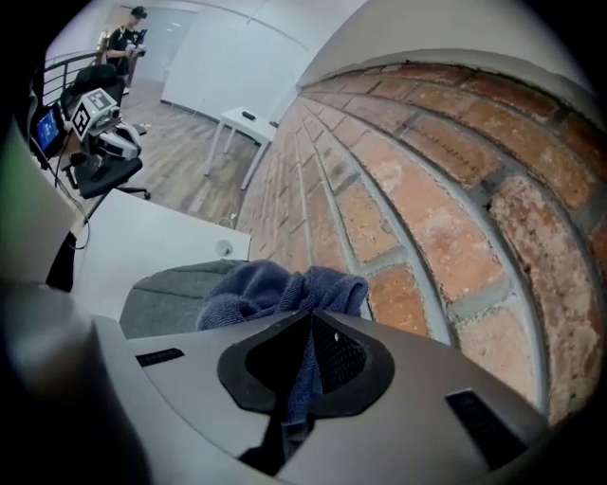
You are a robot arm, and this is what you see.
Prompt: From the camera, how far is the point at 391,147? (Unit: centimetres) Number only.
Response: 14.0

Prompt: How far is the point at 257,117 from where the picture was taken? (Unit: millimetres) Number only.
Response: 1424

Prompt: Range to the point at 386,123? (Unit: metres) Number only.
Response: 0.153

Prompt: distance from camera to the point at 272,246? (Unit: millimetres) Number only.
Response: 332

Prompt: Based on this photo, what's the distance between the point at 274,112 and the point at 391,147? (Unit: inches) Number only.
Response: 125.4

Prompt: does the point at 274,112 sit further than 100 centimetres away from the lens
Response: yes

